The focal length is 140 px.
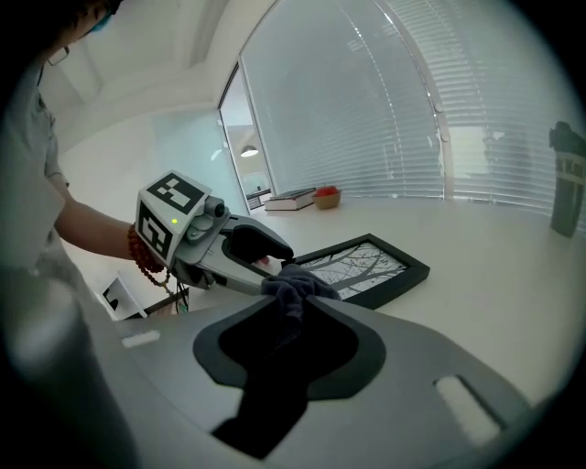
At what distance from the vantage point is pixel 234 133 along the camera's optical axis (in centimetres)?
176.6

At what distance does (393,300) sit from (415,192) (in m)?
0.496

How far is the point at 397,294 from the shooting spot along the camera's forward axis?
0.110 metres

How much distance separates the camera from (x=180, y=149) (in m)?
1.301

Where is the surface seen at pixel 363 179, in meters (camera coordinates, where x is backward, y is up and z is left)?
(-0.553, 0.217, -0.305)

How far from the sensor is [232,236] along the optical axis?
0.607ft

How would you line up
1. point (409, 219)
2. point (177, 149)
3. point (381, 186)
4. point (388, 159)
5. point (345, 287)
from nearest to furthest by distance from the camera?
point (345, 287) → point (409, 219) → point (388, 159) → point (381, 186) → point (177, 149)

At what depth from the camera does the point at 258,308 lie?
0.082 meters

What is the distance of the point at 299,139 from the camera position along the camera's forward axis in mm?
727

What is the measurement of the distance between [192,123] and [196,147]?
37.5 cm

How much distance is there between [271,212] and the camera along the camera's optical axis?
0.652 m

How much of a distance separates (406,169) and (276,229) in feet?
1.672

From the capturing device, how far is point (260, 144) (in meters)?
1.017

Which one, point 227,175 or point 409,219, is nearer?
point 409,219

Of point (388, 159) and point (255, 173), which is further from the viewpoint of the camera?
point (255, 173)

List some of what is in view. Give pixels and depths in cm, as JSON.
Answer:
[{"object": "dark cloth", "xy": [293, 278], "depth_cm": 11.5}]

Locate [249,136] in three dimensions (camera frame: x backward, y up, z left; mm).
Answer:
(-1931, 1486, 710)

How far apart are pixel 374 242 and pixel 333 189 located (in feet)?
1.014
